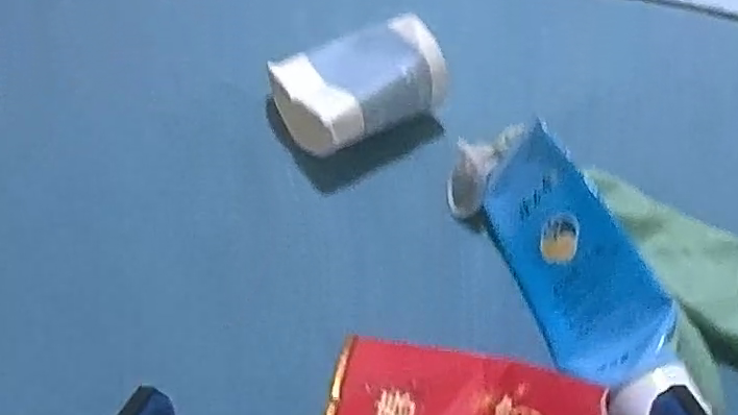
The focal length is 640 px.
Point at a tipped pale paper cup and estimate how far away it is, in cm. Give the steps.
Position in the image: (358, 81)
Opposite edges: (279, 117), (443, 57)
Size in pixels = √((443 - 279)² + (117 - 57)²) = 175 px
Physical size ≈ 8.4 cm
Depth = focal length · physical size / size in pixels = 640 · 8.4 / 175 = 30.7 cm
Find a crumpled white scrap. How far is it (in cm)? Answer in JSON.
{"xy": [474, 178], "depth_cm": 26.2}
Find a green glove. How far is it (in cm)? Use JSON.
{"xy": [712, 274], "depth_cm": 23.0}
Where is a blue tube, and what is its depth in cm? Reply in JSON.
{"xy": [576, 264], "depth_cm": 22.1}
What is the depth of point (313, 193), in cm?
27.9
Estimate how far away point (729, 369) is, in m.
0.214
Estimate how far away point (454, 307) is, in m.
0.233
